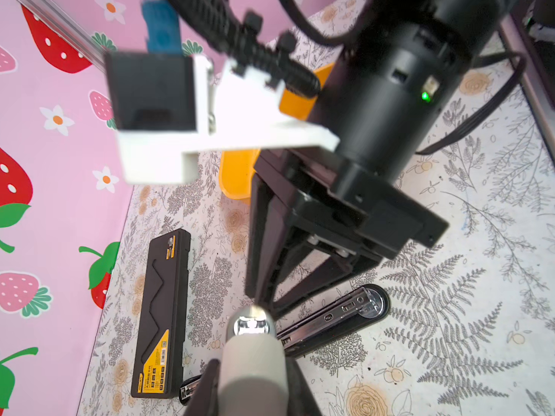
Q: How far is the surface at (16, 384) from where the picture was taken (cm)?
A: Around 38.8cm.
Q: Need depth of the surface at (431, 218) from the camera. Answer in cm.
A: Maybe 11.2cm.
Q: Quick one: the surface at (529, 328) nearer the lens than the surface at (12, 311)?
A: yes
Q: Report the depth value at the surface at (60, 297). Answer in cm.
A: The depth is 47.2cm.
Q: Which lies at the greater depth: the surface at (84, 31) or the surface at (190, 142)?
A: the surface at (84, 31)
